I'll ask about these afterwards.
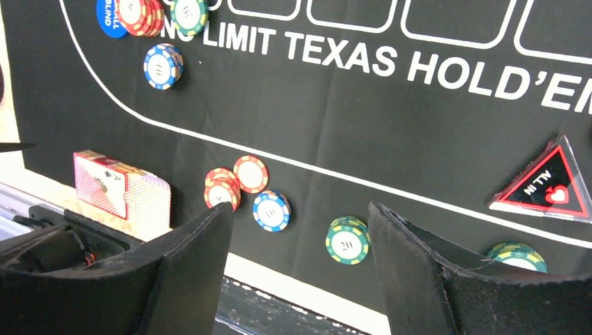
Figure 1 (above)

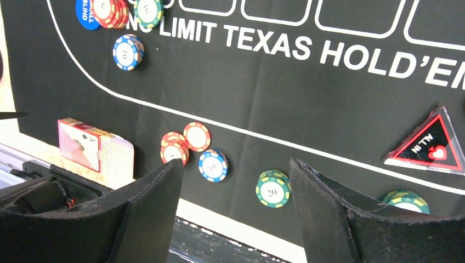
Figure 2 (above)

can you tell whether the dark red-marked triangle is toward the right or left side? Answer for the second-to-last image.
right
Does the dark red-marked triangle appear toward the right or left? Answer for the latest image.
right
